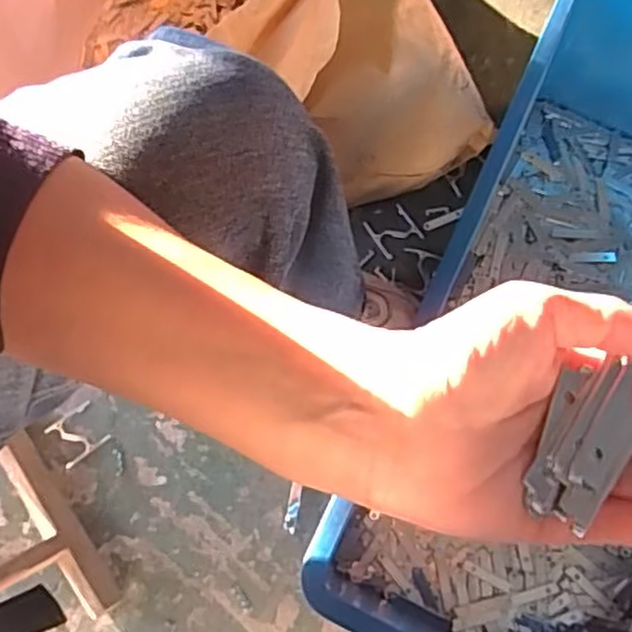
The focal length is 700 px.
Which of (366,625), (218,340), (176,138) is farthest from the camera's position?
(366,625)

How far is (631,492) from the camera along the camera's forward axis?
0.766 ft

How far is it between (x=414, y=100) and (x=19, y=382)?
1.767 ft

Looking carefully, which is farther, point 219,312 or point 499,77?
point 499,77

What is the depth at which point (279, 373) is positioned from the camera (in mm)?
213

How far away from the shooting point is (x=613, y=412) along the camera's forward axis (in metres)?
0.234

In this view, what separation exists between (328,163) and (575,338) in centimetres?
16.6

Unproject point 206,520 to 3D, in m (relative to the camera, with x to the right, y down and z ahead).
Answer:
(-0.108, 0.198, 0.703)

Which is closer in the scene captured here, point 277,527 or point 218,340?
point 218,340

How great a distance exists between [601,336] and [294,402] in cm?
10.3

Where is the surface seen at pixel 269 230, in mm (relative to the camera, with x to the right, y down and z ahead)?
(-20, -38, 303)

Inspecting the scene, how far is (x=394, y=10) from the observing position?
0.735 m

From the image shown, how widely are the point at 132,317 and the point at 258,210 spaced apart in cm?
9.1

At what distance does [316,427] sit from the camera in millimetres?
208

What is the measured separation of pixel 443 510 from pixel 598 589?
53.1 cm

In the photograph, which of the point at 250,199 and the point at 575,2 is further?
the point at 575,2

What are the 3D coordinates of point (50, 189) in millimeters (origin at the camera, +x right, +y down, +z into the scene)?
(-93, -45, 240)

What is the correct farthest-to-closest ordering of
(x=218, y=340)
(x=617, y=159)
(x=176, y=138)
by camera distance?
1. (x=617, y=159)
2. (x=176, y=138)
3. (x=218, y=340)

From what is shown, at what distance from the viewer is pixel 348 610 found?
481 millimetres

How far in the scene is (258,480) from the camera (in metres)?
0.713

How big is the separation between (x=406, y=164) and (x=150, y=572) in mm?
489

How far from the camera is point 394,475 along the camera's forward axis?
0.205 m

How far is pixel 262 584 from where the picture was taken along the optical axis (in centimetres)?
68.3
